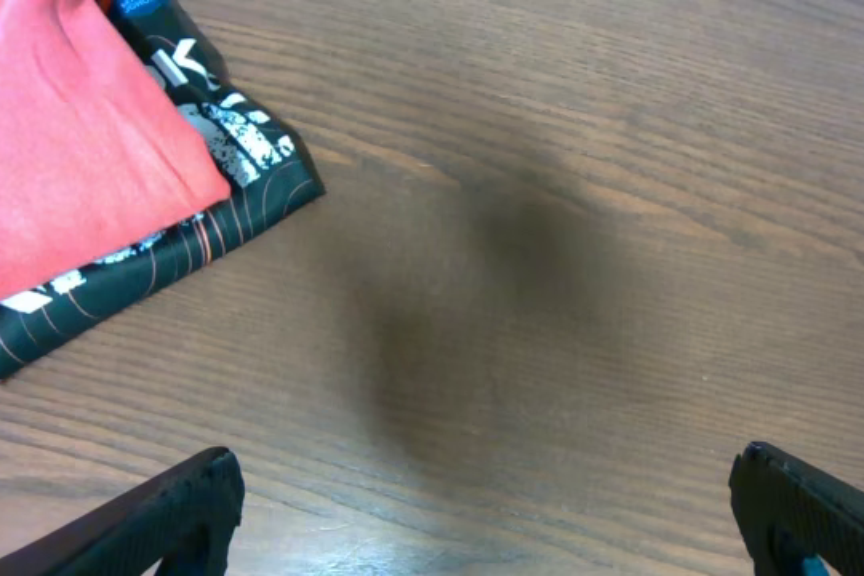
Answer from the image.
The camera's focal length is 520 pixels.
- fingertips → the red garment at 95,170: 210mm
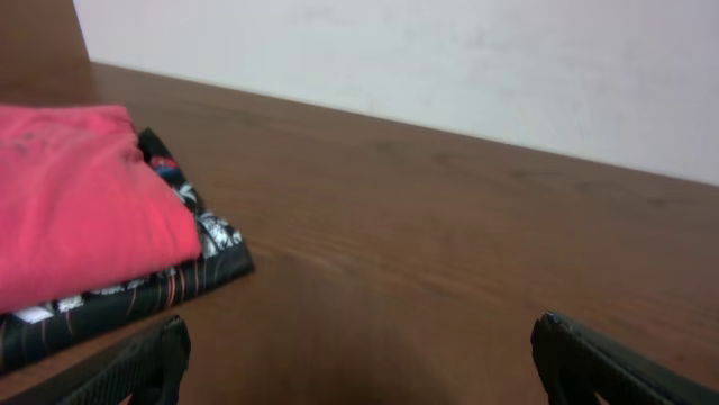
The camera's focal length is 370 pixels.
- fingertips → the red garment at 98,228: 209mm
